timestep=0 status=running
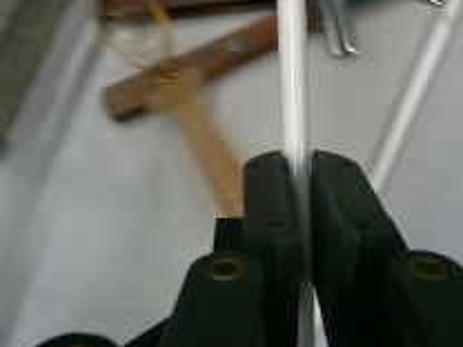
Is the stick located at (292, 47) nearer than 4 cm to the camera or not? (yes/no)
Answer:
No.
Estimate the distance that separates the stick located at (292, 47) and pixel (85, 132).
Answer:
Around 14.2 cm.
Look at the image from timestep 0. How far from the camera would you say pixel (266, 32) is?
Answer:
Around 20.4 cm.
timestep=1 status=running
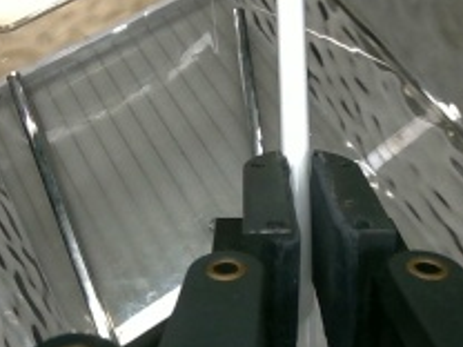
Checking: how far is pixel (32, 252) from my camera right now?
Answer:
Around 21.7 cm.
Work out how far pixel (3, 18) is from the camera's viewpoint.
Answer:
Around 22.7 cm.
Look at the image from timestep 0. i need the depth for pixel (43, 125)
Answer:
Around 22.2 cm.
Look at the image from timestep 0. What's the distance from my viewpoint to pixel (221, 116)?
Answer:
Around 21.1 cm.
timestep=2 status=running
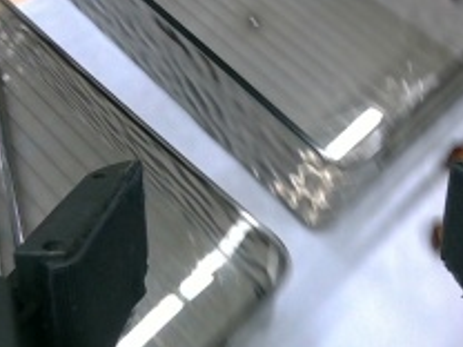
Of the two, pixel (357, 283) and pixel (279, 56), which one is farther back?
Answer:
Pixel (279, 56).
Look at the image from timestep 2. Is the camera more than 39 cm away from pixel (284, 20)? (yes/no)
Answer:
No.
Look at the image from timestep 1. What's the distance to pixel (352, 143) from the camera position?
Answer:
Around 22.4 cm.
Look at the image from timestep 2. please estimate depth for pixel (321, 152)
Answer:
Around 18.1 cm.
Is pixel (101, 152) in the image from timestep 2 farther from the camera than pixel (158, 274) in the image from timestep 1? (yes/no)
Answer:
Yes.
